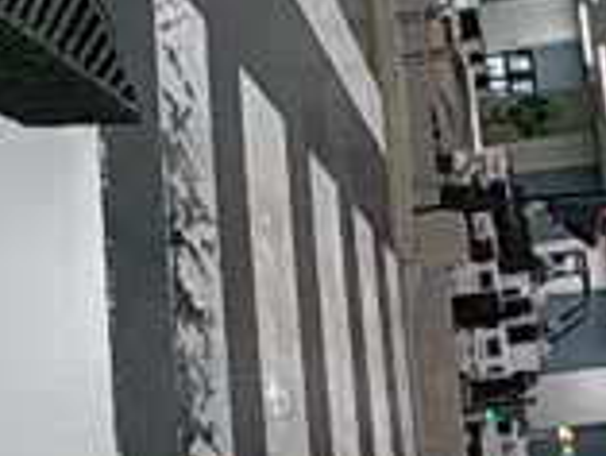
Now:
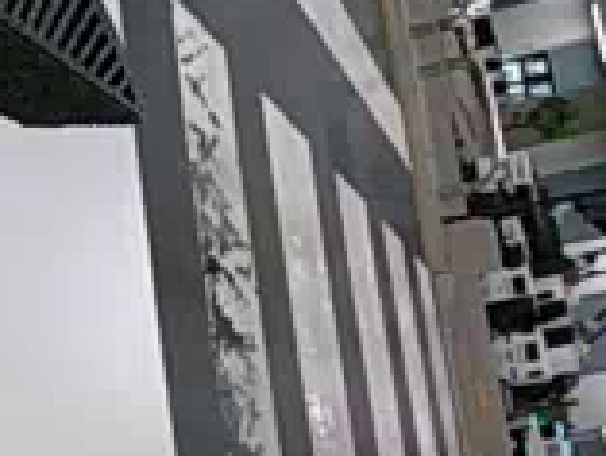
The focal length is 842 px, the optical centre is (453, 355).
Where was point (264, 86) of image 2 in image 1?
[243, 61]
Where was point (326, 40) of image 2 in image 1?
[309, 19]
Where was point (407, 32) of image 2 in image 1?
[392, 18]
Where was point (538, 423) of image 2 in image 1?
[495, 418]
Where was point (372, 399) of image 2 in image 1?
[330, 384]
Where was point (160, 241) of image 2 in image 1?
[124, 209]
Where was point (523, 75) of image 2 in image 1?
[506, 70]
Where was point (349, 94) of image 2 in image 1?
[329, 75]
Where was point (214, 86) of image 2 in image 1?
[191, 57]
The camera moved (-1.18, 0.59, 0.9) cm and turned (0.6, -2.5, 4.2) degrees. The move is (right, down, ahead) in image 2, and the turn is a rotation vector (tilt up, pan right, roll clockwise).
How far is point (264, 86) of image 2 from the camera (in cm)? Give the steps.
In image 1: (243, 61)
Lens distortion: small
Corrected for the turn = (243, 61) rotated by (-0.6, 2.5, -4.2) degrees = (262, 88)
Shift in x = 262 − 264 = -2 px, too small to triangulate
Estimated depth ≈ 339.9 cm
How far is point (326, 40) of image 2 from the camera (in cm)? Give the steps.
In image 1: (309, 19)
Lens distortion: small
Corrected for the turn = (309, 19) rotated by (-0.6, 2.5, -4.2) degrees = (323, 41)
Shift in x = 323 − 326 = -3 px, too small to triangulate
Estimated depth ≈ 464.5 cm
